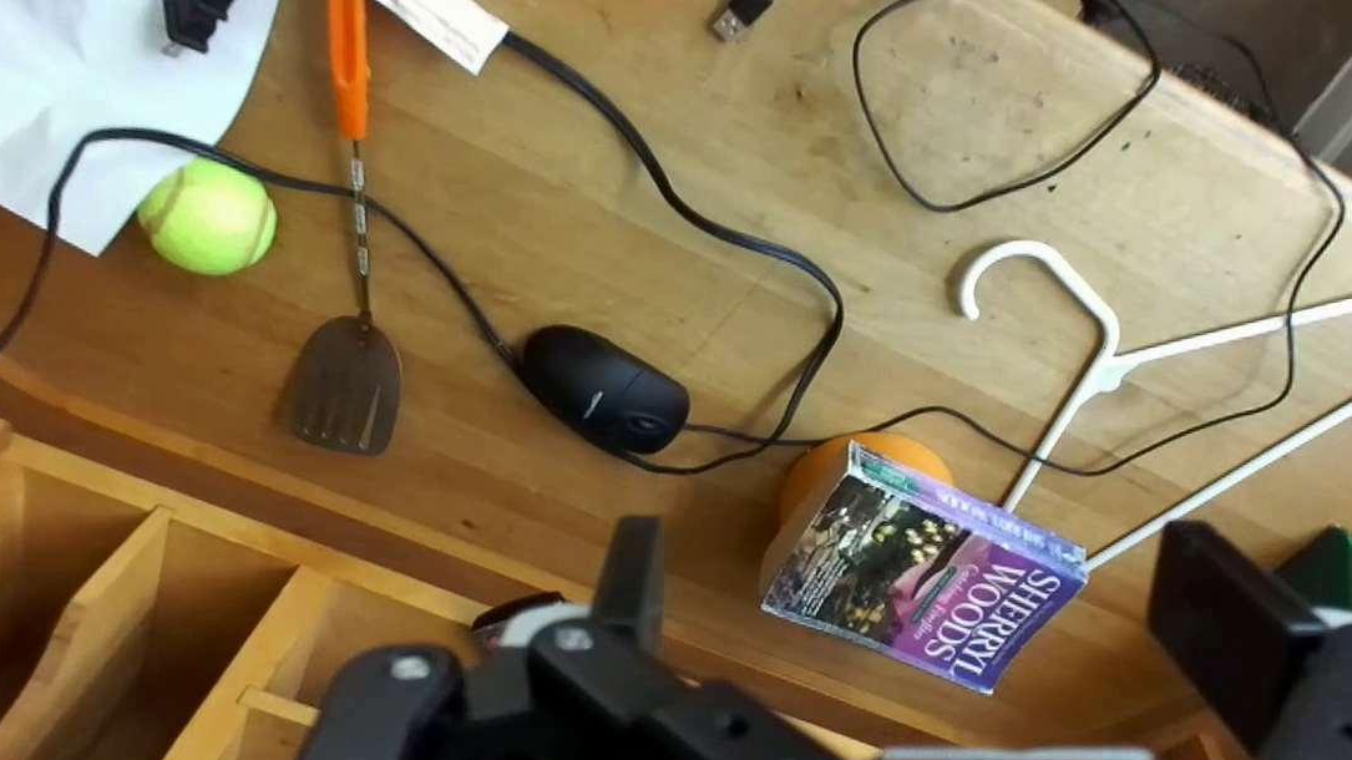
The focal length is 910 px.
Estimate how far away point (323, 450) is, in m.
0.613
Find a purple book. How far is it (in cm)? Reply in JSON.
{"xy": [904, 568], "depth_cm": 54.5}
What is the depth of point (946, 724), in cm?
73.5
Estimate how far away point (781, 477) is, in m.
0.610
